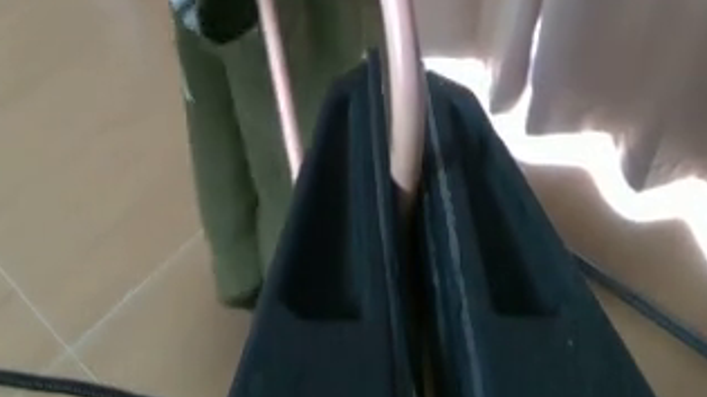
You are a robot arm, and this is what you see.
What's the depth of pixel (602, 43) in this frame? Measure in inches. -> 40.1 in
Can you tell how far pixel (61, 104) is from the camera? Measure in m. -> 1.363 m
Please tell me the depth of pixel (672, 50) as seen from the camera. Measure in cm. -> 94.0 cm
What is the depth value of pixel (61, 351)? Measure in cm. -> 112.2 cm
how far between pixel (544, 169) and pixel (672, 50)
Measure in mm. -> 285 mm
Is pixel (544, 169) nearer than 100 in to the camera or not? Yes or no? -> Yes
